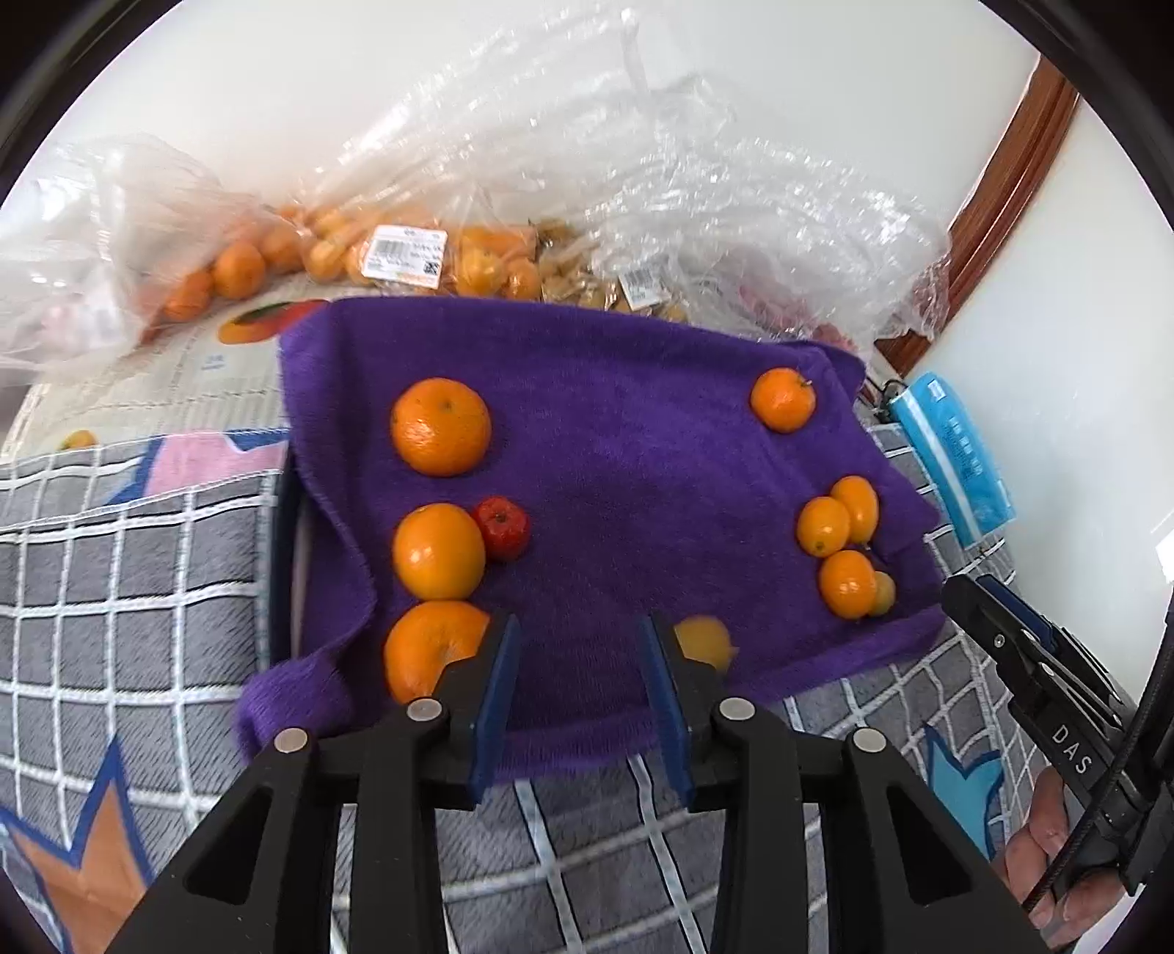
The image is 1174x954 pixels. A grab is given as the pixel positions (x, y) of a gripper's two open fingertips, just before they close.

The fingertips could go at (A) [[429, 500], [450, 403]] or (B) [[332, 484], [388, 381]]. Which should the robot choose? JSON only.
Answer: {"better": "A", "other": "misses"}

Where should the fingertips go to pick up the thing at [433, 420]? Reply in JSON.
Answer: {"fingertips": [[368, 436], [515, 451]]}

